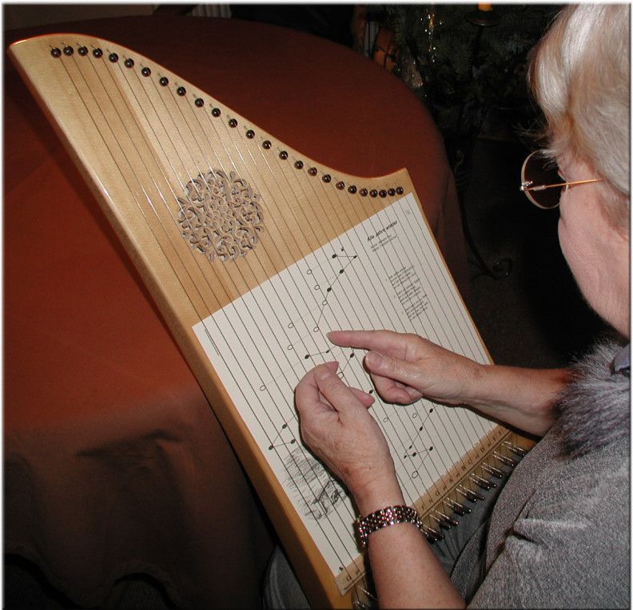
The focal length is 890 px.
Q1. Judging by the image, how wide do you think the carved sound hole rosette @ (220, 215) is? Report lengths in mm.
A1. 93 mm.

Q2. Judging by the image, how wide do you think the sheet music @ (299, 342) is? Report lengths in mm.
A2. 351 mm.

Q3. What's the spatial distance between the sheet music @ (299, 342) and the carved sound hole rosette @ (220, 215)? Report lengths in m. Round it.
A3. 0.16 m.

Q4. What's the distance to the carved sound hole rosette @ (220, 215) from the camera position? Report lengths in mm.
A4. 907 mm.

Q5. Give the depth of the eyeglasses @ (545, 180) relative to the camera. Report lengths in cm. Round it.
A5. 100 cm.

